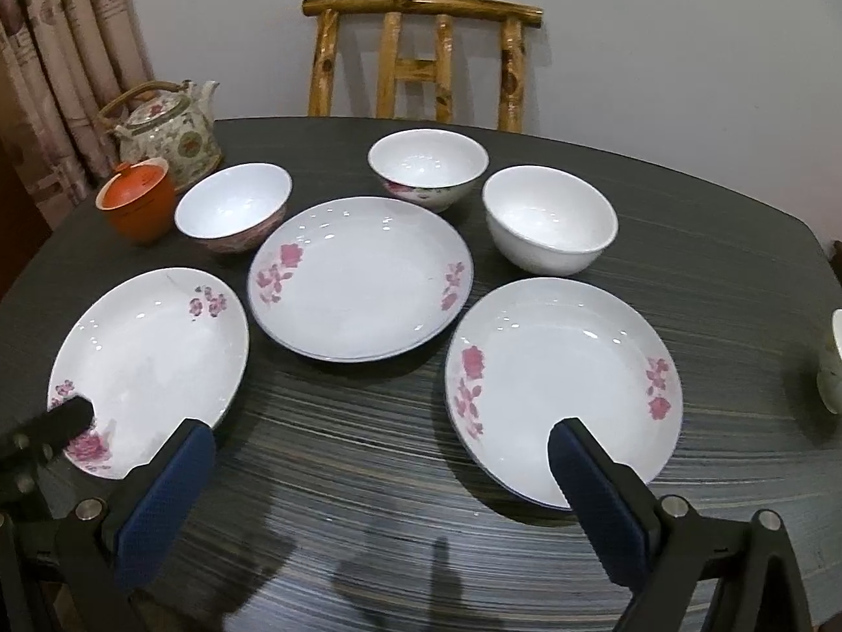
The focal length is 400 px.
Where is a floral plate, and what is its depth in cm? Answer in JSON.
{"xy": [357, 279], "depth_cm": 32.5}
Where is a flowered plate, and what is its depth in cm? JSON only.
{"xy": [541, 353], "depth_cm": 27.1}
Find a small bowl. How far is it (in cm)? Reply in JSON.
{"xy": [548, 220], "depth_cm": 33.4}
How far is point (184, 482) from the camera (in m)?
0.086
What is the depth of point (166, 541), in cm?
7.2
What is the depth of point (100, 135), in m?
0.704
